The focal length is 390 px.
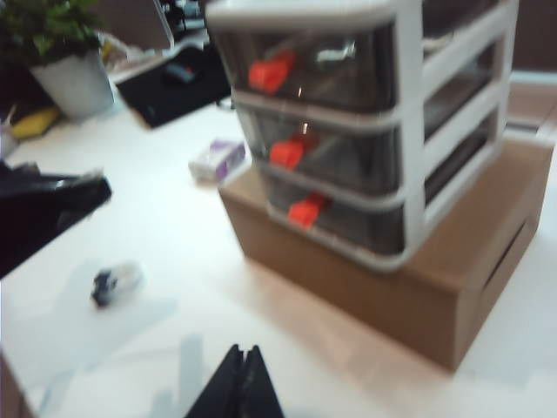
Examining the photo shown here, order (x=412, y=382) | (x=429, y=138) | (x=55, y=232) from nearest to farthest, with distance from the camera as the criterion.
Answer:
(x=55, y=232) → (x=429, y=138) → (x=412, y=382)

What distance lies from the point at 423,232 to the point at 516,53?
17.19 inches

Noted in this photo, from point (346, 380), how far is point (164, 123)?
0.635 meters

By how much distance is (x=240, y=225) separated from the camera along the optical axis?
1.296 feet

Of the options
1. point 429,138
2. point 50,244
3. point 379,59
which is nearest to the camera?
point 379,59

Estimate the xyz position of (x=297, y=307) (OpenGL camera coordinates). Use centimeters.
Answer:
(1.3, -9.3, -36.8)

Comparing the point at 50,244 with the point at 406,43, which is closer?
the point at 406,43

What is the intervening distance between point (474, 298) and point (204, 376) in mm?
223

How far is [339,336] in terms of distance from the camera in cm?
33.5

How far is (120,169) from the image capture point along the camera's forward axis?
680mm

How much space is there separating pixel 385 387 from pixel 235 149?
391 mm

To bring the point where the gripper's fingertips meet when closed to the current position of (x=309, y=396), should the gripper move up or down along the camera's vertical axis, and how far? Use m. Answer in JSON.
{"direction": "down", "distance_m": 0.106}

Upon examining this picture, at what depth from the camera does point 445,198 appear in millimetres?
278

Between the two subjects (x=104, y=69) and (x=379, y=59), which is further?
(x=104, y=69)

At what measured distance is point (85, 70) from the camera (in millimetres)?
872

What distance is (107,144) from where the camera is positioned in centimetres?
78.0

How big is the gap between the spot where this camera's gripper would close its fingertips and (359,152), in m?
0.147

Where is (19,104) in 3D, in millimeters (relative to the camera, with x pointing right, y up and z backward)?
(-645, 251, -970)

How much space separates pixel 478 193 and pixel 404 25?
162 millimetres

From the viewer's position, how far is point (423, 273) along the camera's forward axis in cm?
25.3

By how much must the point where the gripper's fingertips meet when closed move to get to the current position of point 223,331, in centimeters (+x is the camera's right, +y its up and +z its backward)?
(-4.7, -7.7, -27.1)

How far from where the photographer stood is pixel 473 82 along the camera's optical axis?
0.911 feet

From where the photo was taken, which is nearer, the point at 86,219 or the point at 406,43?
the point at 406,43

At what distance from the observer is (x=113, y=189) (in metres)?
0.632

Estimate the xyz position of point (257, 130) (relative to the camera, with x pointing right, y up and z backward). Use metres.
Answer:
(-0.018, 0.054, -0.275)

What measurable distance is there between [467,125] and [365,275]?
0.126 m

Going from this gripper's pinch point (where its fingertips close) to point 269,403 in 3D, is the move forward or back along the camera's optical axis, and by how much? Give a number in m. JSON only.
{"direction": "back", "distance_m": 0.018}
